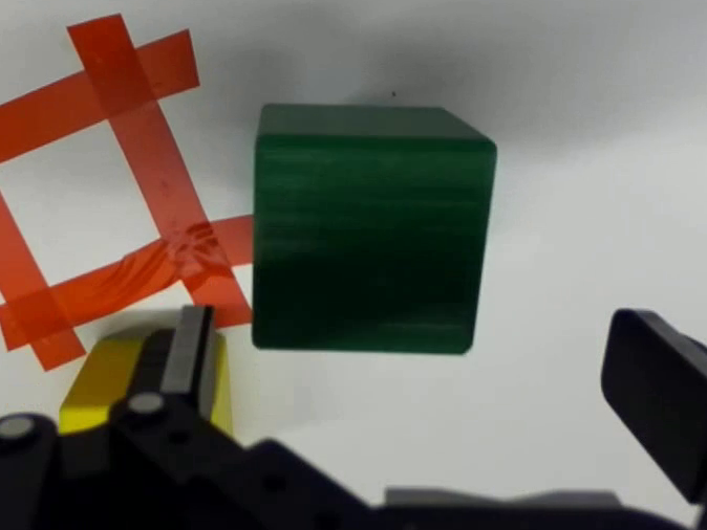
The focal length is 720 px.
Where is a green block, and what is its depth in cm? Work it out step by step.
Pixel: (372, 174)
Edges: (254, 225), (486, 232)
Apparent size = sqrt((486 - 254)^2 + (232 - 225)^2) = 232 px
Real size ≈ 5.1 cm
Distance from the camera = focal length * real size / apparent size = 720 * 5.1 / 232 = 15.8 cm
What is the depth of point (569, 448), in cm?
28.1
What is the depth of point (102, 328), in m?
0.27
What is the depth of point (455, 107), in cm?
24.1
